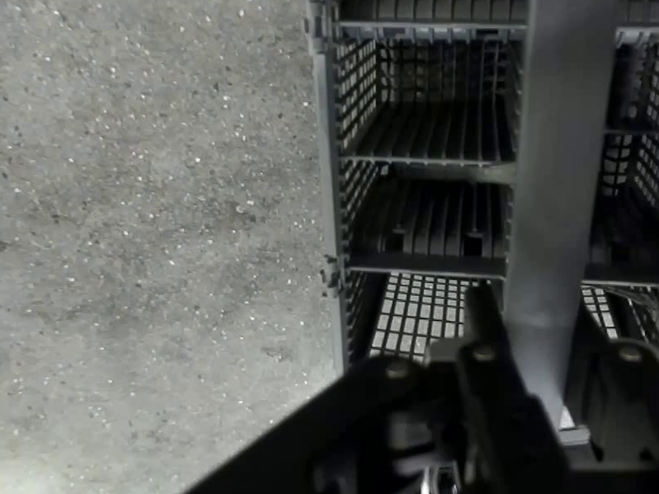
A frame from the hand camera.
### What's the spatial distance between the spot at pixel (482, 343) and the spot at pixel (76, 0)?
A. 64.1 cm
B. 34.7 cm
B

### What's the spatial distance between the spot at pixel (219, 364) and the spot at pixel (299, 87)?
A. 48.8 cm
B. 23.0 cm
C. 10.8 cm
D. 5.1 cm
B

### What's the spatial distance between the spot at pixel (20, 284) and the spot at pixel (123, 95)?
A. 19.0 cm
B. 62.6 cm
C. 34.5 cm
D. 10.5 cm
A

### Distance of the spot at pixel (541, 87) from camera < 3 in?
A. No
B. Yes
A

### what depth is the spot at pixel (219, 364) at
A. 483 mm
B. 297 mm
A

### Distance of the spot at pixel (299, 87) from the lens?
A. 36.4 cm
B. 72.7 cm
A

